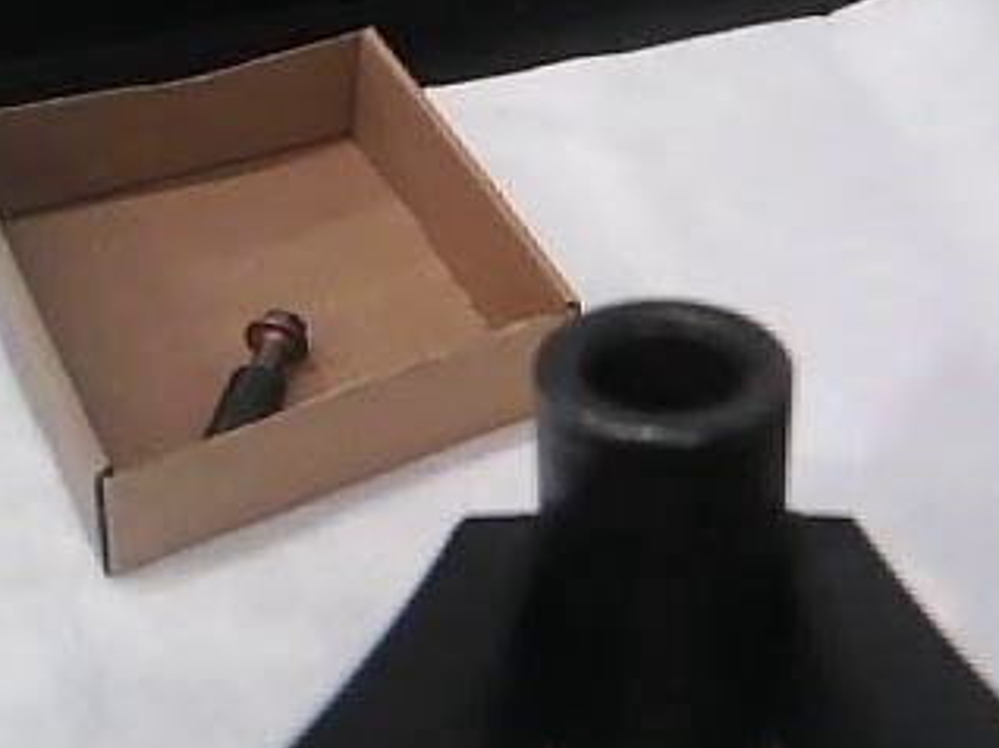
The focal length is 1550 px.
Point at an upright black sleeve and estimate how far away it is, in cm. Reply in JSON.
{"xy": [664, 576], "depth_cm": 10.4}
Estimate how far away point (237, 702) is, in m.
0.416
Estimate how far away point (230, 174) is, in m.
0.555
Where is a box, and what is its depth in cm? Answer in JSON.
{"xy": [312, 454], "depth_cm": 44.8}
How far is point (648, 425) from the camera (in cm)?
10.1
